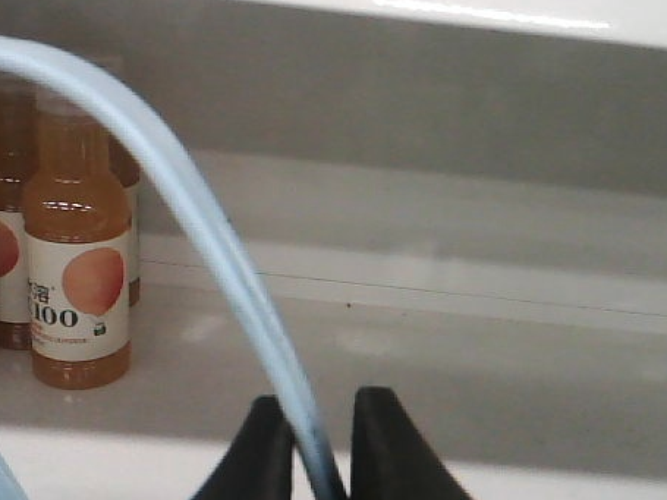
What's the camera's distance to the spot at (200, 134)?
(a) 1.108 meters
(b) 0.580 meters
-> (b)
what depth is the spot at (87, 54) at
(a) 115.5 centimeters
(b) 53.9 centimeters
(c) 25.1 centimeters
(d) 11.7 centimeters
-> (b)
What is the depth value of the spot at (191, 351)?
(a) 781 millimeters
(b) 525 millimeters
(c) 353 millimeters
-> (b)
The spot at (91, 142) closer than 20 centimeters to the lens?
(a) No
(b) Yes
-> (a)
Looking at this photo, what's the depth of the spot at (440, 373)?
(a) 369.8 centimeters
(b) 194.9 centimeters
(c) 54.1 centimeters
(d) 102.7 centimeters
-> (c)
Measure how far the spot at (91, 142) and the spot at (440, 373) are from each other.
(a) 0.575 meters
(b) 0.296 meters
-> (b)
